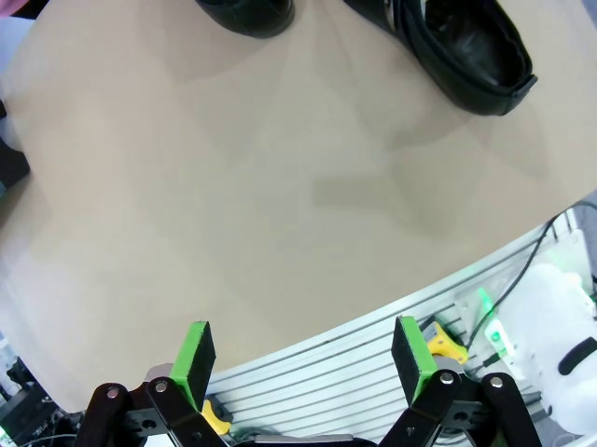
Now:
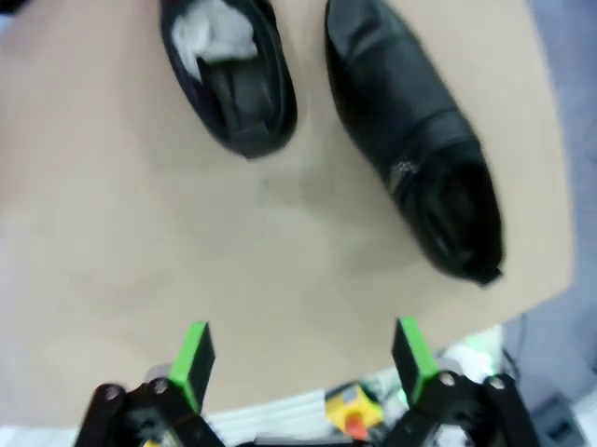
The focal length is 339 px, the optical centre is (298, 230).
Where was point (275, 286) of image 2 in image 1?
[310, 174]
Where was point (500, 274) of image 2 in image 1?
[533, 77]
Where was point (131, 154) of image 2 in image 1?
[157, 75]
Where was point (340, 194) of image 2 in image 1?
[357, 62]
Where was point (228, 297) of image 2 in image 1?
[263, 196]
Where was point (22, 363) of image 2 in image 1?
[77, 328]
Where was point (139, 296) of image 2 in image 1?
[177, 215]
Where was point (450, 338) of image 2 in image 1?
[522, 223]
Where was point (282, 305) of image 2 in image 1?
[321, 196]
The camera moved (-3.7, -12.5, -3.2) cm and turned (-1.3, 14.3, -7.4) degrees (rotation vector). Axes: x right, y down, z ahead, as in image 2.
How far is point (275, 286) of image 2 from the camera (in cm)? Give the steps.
Match in image 1: (310, 174)
Lens distortion: small
With the camera's turn undone = (310, 174) rotated by (1.3, -14.3, 7.4) degrees = (232, 161)
Disparity in y = 161 - 286 = -125 px
Pixels from centre = 161 - 230 = -69 px
Depth = (focal length × move down - pixels from centre × move ahead) / disparity = (339 × (-12.5) - (-69) × (-3.2)) / (-125) = (-4237.5 - 220.8) / (-125) = -4458.3 / (-125) = 35.7 cm
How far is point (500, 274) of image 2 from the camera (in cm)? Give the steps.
Match in image 1: (533, 77)
Lens distortion: too large to triangulate
Depth by eye ≈ 23.9 cm
